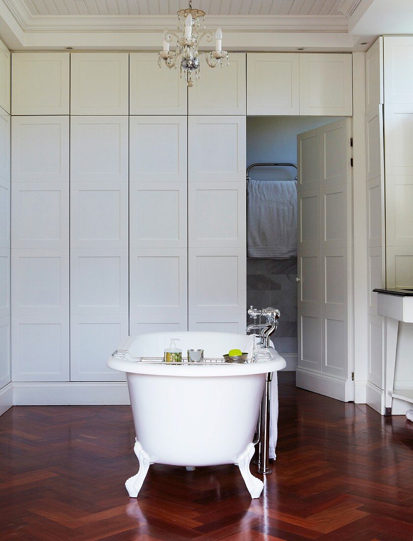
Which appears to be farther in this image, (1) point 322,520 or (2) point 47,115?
(2) point 47,115

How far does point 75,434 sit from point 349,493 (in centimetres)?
173

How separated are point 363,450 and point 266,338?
2.87 feet

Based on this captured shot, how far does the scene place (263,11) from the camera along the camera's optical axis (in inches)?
152

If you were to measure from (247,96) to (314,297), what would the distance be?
176 centimetres

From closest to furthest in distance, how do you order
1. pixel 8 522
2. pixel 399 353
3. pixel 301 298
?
1. pixel 8 522
2. pixel 399 353
3. pixel 301 298

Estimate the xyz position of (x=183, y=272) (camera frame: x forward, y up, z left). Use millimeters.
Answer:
(4039, -13, 180)

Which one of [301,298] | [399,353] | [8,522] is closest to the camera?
[8,522]

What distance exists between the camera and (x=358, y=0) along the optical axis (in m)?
3.58

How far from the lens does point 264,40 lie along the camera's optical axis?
158 inches

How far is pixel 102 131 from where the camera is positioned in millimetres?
4035

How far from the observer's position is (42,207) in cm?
402

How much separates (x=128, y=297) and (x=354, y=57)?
260 cm

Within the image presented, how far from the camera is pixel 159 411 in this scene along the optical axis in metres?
2.29

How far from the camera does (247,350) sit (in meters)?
2.99

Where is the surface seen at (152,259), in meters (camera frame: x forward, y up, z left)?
(4.04, 0.09, 0.42)

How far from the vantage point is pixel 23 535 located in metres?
1.98

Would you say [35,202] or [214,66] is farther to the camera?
[35,202]

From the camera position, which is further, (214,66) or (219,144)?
(219,144)

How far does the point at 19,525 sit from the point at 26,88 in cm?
321

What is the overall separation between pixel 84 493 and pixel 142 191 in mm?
2334

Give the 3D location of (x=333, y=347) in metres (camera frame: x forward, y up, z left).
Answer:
(4.21, -0.63, -1.04)

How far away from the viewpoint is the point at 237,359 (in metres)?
2.65
